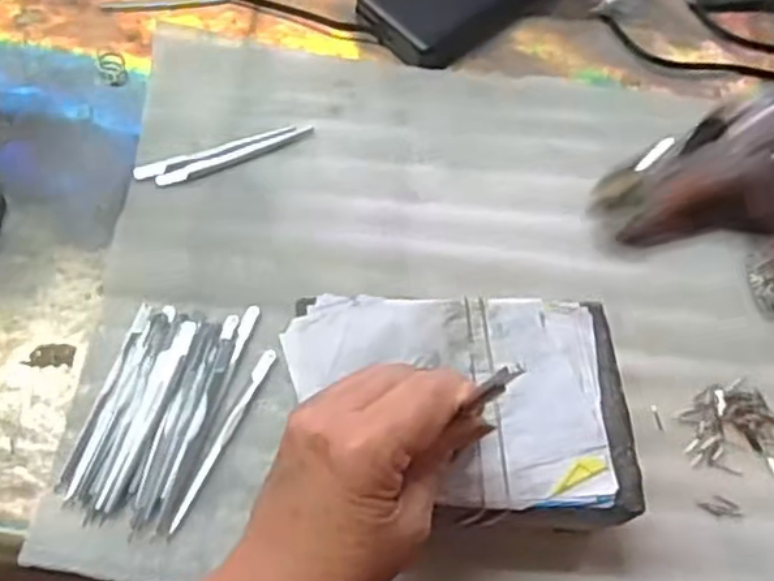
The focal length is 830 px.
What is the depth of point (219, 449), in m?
0.434
